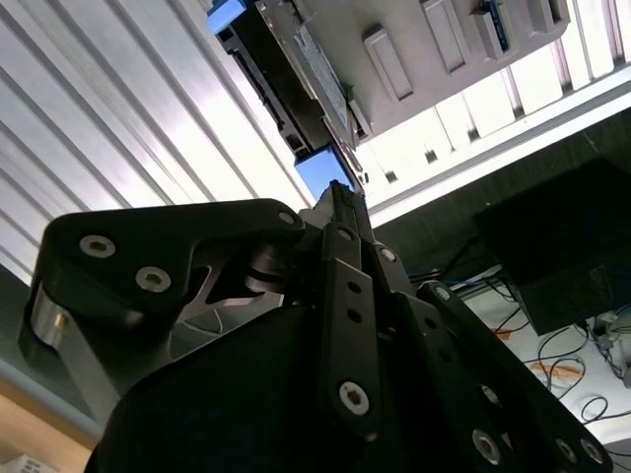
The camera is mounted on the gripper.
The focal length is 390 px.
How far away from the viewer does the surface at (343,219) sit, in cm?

13cm

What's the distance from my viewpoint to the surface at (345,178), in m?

0.19m

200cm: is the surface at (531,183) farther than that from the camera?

nope

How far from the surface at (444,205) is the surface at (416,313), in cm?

121cm

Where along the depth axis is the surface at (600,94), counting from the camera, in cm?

31cm

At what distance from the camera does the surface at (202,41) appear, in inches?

12in

